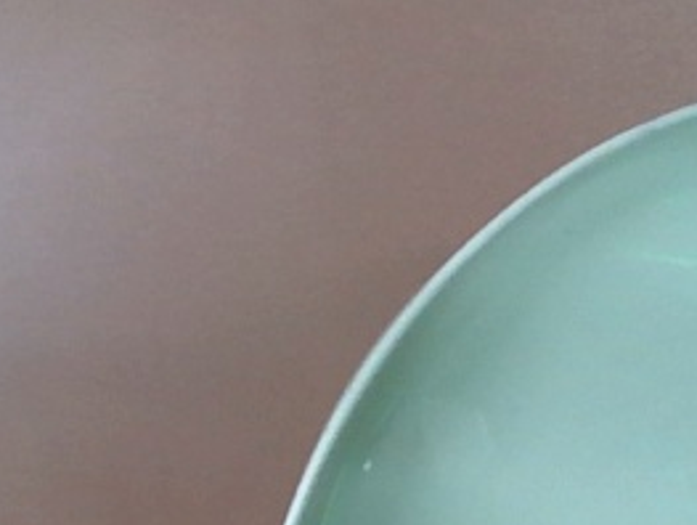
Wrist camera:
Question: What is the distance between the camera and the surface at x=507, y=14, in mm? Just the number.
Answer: 358

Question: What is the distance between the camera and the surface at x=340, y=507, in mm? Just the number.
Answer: 160

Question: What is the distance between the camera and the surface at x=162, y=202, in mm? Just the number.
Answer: 467

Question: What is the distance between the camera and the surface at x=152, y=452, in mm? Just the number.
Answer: 493

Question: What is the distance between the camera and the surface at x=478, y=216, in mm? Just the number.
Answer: 374

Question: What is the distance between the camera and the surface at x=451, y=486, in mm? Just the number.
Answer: 164

